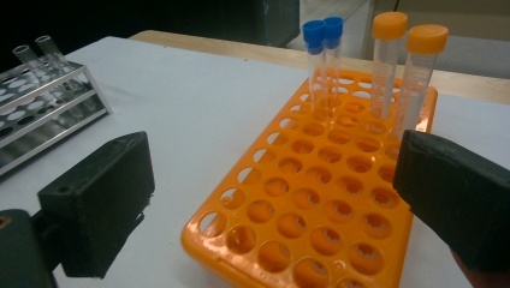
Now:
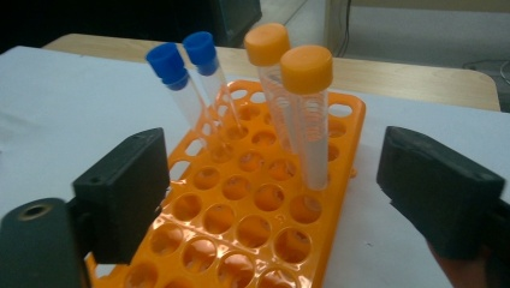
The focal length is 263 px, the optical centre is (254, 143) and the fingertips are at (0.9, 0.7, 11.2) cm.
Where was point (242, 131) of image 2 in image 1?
[336, 101]
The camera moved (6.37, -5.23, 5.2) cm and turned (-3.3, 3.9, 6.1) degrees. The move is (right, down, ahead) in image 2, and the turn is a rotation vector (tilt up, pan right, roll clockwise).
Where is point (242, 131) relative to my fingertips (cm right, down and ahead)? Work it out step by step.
Match in image 1: (336, 101)
Lens distortion: small
With the camera's turn undone = (336, 101) rotated by (3.3, -3.9, -6.1) degrees = (312, 79)
Shift in x = 312 - 242 = 70 px
Pixels from centre = 312 - 254 = 58 px
Depth = (focal length × move right - pixels from centre × move ahead) / shift = (263 × 6.37 - 58 × 5.2) / 70 = (1675.31 - 301.6) / 70 = 1373.71 / 70 = 19.6 cm
Right of the camera = (x - centre x) × depth / focal length = (242 - 254) × 19.6 / 263 = -0.9 cm
Down from the camera = (y - centre y) × depth / focal length = (131 - 143) × 19.6 / 263 = -0.9 cm
From the fingertips = (right, down, depth) - fingertips = (-0.9, -0.9, 19.6) - (0.9, 0.7, 11.2) = (-1.8, -1.6, 8.4) cm
Would closing now pinch that exact spot? no
